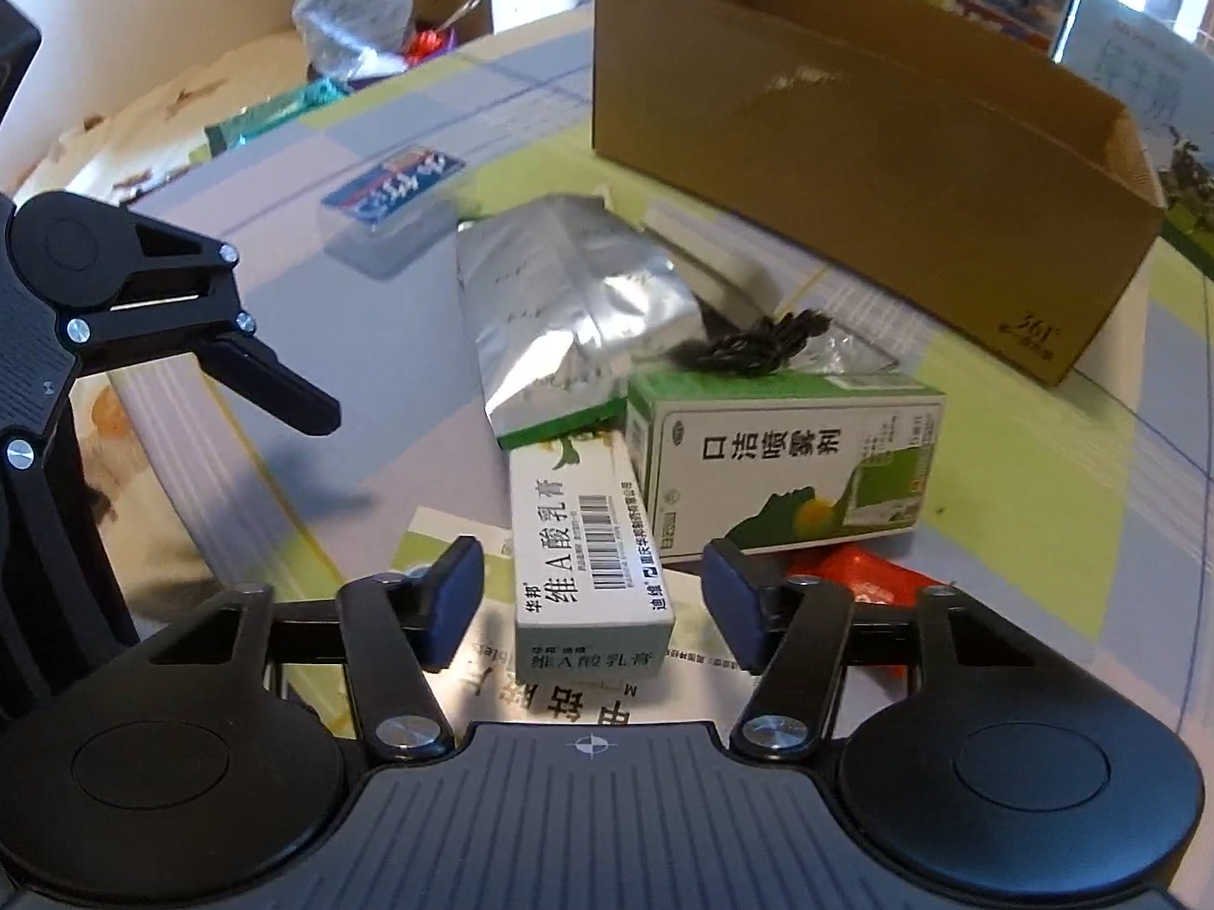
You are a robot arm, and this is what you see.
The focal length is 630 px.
The white carton at (x=594, y=605) is approximately 0.03 m in width.
Between the white carton at (x=594, y=605) and the cardboard box at (x=906, y=141), the more distant from the lens is the cardboard box.
